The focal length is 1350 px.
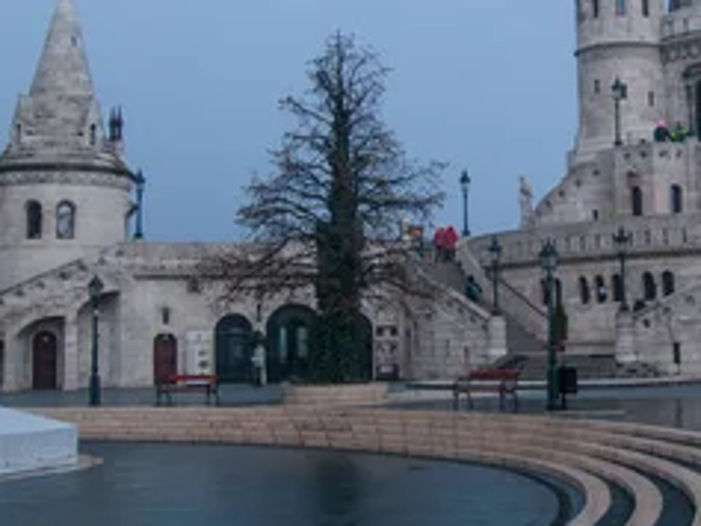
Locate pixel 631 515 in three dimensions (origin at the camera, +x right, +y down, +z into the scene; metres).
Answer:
(2.75, 2.47, 13.27)

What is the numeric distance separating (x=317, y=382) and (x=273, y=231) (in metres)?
3.78

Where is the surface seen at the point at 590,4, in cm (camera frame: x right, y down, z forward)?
(1222, -1325, 6796)

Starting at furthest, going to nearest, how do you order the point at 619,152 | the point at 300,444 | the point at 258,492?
the point at 619,152 > the point at 300,444 > the point at 258,492

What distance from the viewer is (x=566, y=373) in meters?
27.1

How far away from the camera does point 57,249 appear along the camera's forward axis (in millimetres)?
55077

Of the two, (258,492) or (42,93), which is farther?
(42,93)

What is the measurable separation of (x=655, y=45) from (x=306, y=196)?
39149 mm

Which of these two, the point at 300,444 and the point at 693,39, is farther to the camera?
the point at 693,39

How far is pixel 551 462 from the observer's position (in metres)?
19.3

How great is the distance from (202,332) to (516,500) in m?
35.7

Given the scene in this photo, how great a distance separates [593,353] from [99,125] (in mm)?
23315

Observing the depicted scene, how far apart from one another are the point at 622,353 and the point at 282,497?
2611cm

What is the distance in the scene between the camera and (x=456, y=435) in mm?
23300

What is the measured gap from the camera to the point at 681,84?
6611cm

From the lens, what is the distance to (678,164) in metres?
57.6

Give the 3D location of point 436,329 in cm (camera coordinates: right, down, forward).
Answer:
(295, 226, 4665)

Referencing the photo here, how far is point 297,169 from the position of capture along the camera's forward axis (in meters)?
32.3

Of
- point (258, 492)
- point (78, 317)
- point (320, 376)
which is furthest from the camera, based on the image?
point (78, 317)

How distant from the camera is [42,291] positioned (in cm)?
4912

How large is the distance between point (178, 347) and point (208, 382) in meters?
18.0

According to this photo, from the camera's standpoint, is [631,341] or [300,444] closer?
[300,444]

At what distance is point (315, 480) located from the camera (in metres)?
19.4
